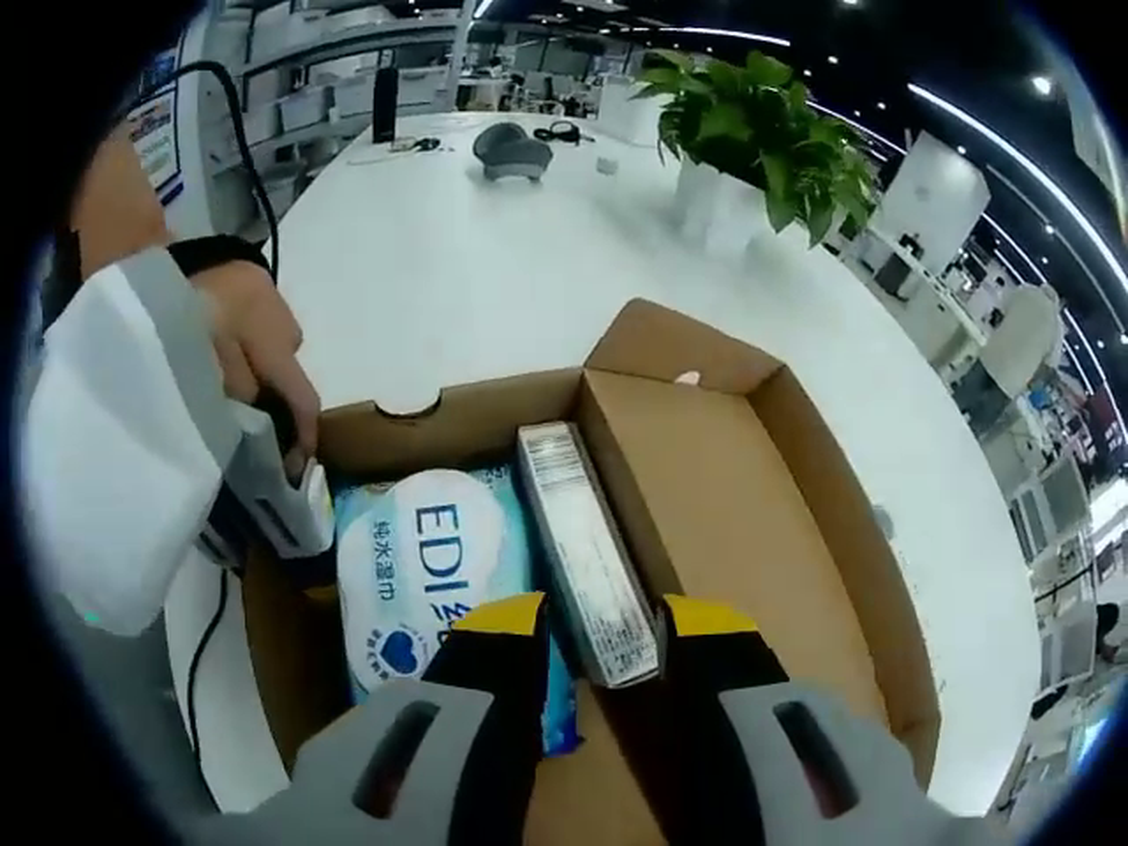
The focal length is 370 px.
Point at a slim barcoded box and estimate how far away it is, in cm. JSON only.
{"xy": [608, 615], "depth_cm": 12.5}
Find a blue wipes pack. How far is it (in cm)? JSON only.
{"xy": [432, 545], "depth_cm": 12.9}
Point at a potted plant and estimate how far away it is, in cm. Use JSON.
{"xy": [808, 159], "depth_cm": 31.2}
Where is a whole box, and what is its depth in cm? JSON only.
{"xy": [742, 510], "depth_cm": 16.2}
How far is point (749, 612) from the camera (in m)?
0.12
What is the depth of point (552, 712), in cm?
10.9
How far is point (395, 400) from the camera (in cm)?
22.8
